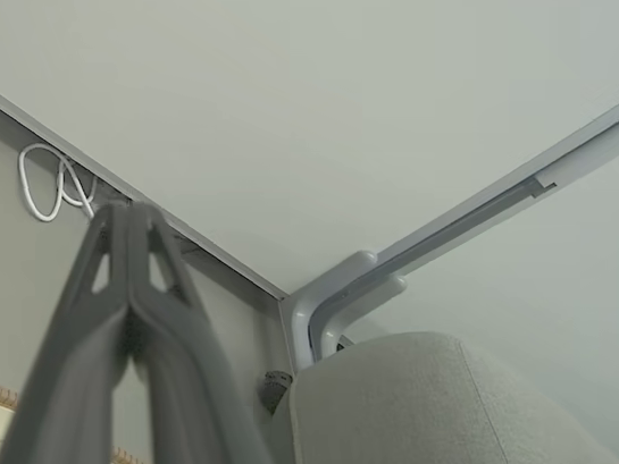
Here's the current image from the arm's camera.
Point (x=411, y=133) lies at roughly 32.4 in from the camera.
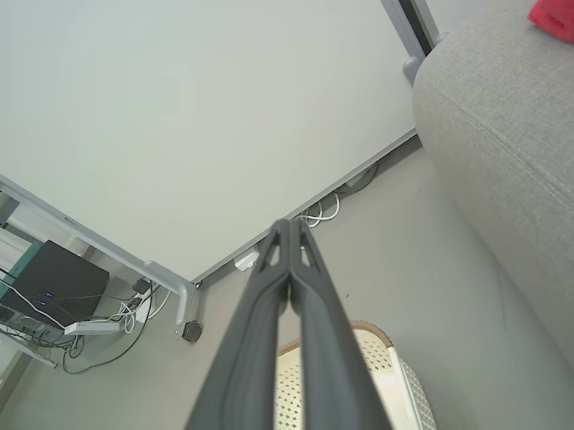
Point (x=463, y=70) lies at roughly 12.3 in from the camera.
